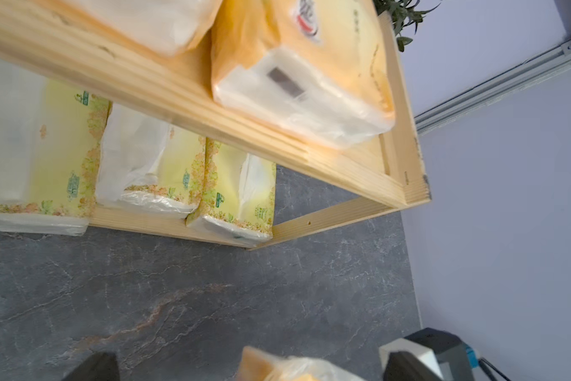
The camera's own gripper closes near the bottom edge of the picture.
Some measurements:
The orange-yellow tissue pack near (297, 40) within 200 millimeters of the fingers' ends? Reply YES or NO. YES
